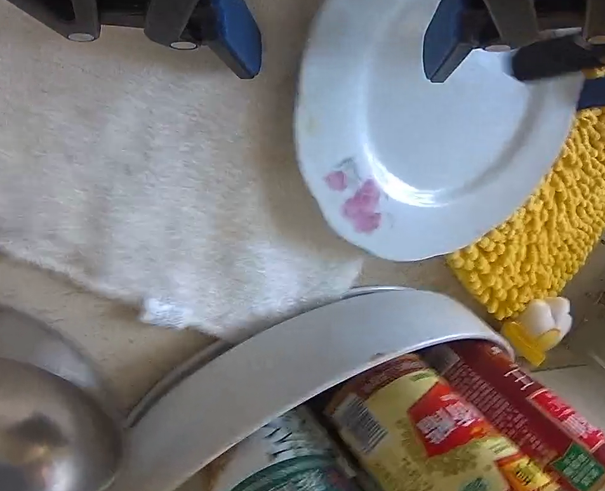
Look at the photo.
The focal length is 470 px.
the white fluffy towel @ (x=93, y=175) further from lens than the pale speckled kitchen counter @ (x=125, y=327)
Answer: no
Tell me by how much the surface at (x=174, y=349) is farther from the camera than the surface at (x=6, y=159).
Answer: The gap is 8.6 centimetres.
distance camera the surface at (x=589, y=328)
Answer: 42.9 centimetres.
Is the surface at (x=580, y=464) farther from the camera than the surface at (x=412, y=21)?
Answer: yes
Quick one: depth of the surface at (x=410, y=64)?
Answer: Depth: 16.1 centimetres.
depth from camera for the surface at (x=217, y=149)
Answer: It's roughly 17.0 centimetres from the lens.
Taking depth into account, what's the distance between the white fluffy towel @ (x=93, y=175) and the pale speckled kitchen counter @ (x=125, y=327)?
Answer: Looks like 7.7 centimetres.
